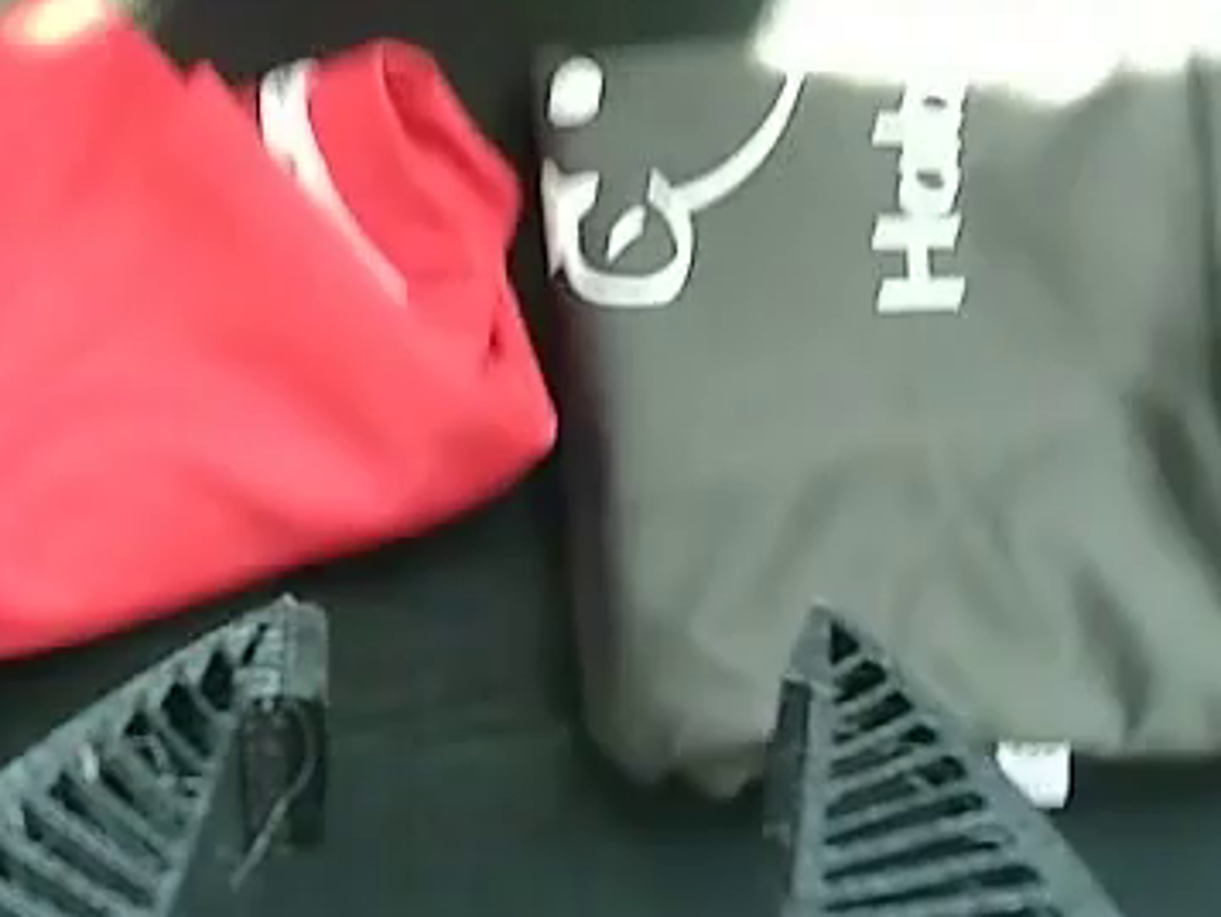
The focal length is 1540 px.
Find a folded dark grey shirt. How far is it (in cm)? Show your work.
Pixel: (962, 395)
Opposite edges: (961, 72), (1014, 740)
Span in pixels = √((1014 - 961)² + (740 - 72)²) = 670 px
Actual span ≈ 15.2 cm
Distance = focal length × actual span / span in pixels = 1540 × 15.2 / 670 = 34.9 cm
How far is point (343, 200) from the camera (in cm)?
32.7
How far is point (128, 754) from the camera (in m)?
0.110
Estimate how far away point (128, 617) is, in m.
0.315
